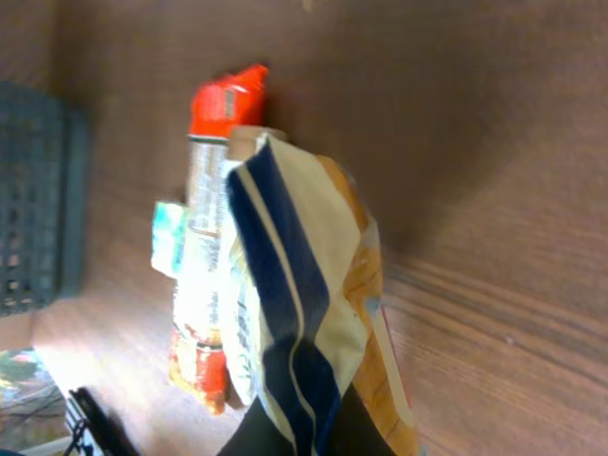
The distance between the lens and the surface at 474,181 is 236 millimetres.
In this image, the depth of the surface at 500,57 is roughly 228 millimetres.
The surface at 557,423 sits 202 millimetres from the camera.
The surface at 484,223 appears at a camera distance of 231 millimetres.
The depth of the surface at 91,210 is 666 millimetres.
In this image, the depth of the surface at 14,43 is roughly 815 millimetres.
